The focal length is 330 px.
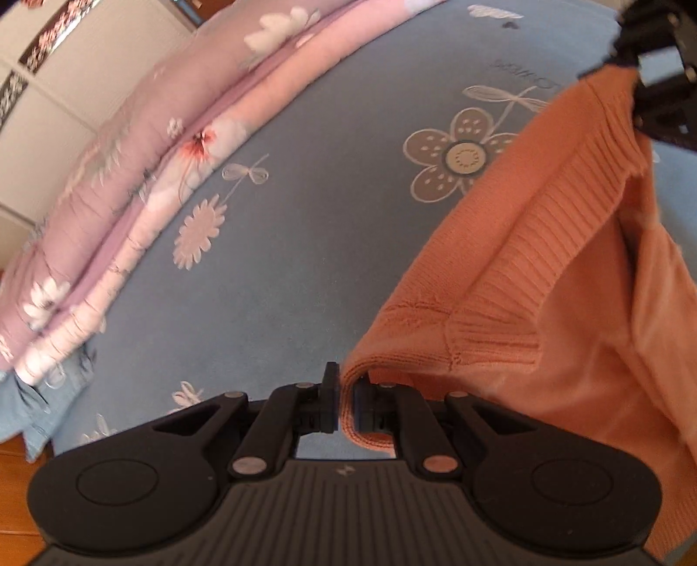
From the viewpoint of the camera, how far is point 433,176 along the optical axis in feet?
1.22

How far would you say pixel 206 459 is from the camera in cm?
6.0

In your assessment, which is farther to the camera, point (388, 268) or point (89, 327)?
point (89, 327)

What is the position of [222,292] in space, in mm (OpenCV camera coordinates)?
(-182, -2, 459)

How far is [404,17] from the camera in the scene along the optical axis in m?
0.52

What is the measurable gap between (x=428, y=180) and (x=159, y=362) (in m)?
0.50

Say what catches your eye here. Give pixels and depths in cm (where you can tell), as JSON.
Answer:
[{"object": "blue bedsheet", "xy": [305, 218], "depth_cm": 43.5}, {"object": "orange knitted sweater", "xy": [545, 279]}]

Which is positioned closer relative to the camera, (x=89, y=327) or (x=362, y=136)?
(x=362, y=136)

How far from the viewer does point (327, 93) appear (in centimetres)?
52.5

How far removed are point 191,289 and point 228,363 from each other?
163 millimetres

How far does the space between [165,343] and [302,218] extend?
0.31 m

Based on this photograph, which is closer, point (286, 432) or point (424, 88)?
point (286, 432)

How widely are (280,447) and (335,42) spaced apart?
694mm

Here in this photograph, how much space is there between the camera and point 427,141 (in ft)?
1.29

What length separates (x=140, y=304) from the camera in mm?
562

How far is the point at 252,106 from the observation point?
52.8 centimetres

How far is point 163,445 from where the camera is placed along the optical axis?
0.06 metres

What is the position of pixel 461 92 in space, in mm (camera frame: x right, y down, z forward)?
(170, -297, 395)
